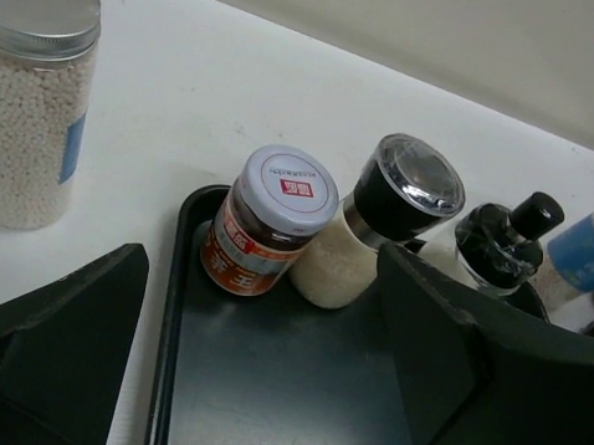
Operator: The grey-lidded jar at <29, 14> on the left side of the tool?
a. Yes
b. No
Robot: a
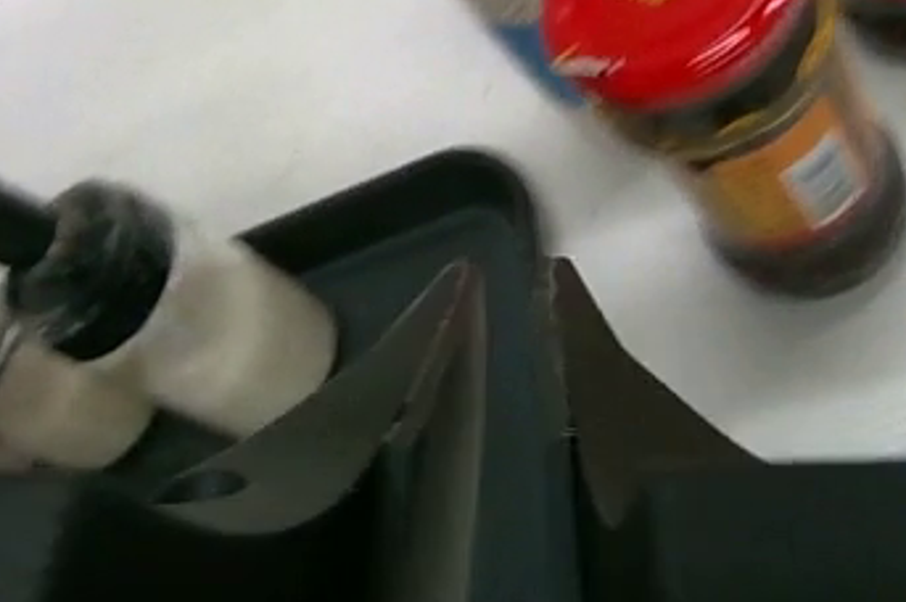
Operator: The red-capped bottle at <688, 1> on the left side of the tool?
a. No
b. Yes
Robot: a
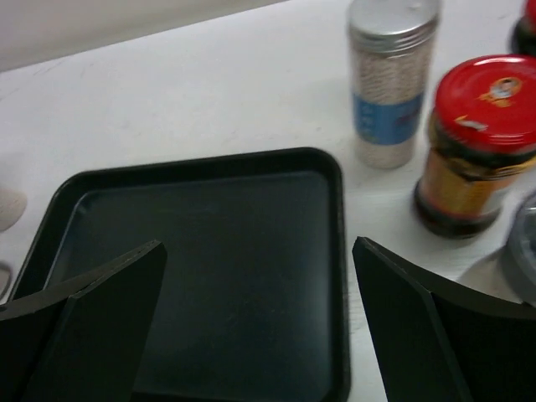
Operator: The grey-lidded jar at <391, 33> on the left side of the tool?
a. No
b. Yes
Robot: a
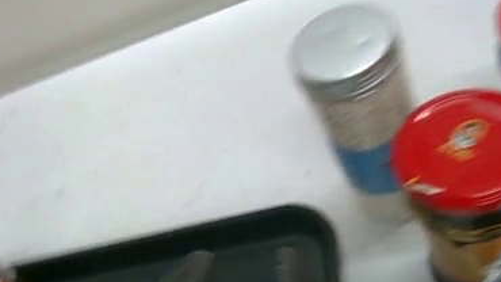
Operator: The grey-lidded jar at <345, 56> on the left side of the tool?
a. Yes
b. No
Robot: b
